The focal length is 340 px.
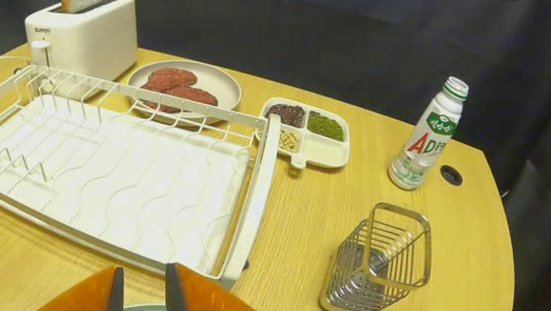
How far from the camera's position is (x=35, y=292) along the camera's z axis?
9.18 inches

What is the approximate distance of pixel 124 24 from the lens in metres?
0.51

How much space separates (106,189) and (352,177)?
0.35 metres

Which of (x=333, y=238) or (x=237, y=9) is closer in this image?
(x=333, y=238)

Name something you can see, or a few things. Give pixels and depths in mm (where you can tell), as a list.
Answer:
- wire basket (375, 260)
- small bottle (428, 134): 458 mm
- white toaster (83, 33): 405 mm
- small divided tray (310, 132): 550 mm
- white wire dish rack (100, 165)

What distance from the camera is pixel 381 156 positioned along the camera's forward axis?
58.1cm

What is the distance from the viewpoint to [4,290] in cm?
21.9

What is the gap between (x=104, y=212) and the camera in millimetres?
329

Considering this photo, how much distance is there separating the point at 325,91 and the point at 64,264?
0.70 meters

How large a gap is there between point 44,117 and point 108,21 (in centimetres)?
21.3

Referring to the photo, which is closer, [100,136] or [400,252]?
[400,252]

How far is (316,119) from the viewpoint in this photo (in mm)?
589

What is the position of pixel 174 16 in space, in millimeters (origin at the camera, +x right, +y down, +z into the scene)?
(-220, -379, 714)

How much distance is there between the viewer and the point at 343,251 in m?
0.35

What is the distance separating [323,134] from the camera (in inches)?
21.89

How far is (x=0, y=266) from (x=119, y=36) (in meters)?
0.47

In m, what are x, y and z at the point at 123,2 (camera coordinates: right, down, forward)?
(-0.248, -0.315, 0.496)

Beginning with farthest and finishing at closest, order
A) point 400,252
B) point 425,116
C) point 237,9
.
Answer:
point 237,9 > point 425,116 > point 400,252
